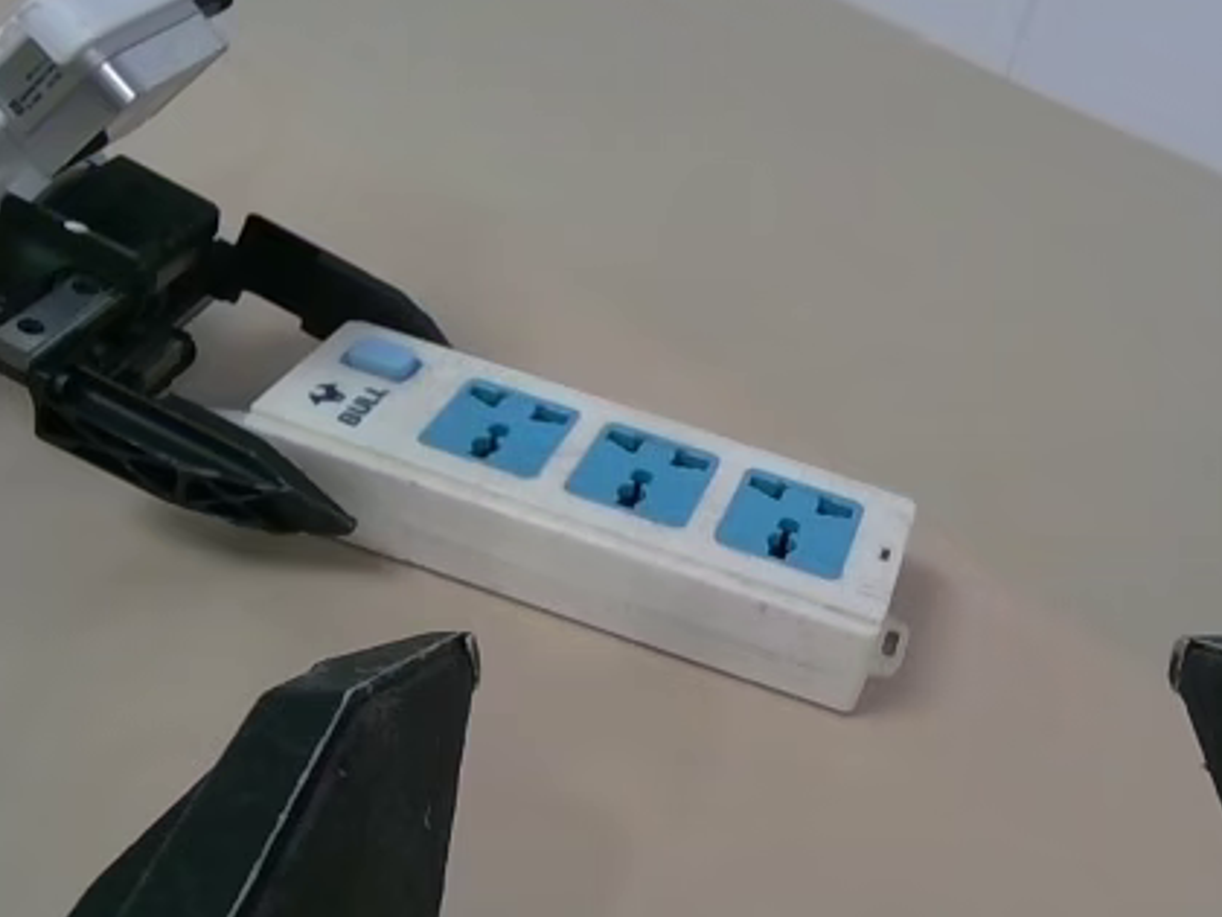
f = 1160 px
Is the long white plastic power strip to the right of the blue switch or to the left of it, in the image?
right

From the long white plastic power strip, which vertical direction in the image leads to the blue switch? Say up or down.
up

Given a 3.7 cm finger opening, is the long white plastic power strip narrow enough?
no

